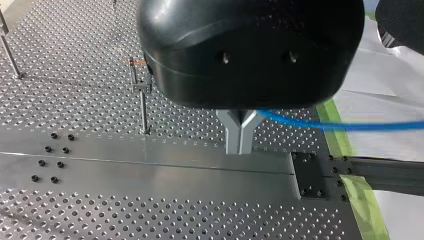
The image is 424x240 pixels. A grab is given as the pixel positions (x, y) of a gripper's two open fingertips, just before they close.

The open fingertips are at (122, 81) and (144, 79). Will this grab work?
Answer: Yes

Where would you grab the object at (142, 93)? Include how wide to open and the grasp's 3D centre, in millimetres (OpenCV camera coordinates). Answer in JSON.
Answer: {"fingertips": [[121, 88], [160, 84]], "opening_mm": 67, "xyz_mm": [-129, -72, 534]}

